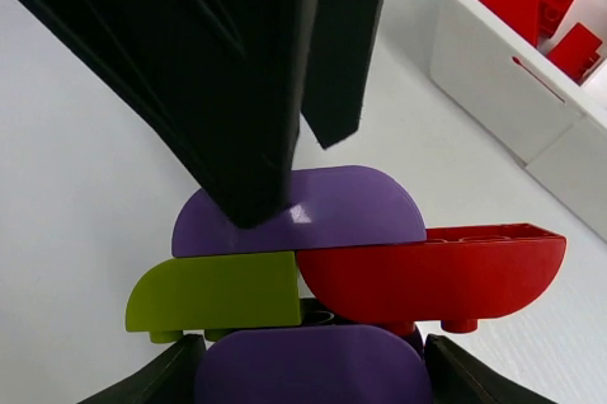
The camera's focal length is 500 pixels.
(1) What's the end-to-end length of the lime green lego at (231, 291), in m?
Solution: Approximately 0.042 m.
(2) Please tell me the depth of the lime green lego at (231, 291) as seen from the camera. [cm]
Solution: The lime green lego at (231, 291) sits about 11.9 cm away.
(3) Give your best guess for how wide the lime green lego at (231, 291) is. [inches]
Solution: Something like 0.7 in.
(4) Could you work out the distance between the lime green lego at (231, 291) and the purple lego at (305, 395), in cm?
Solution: Roughly 3.1 cm in a straight line.
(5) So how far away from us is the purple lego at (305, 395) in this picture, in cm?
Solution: Roughly 12.2 cm.
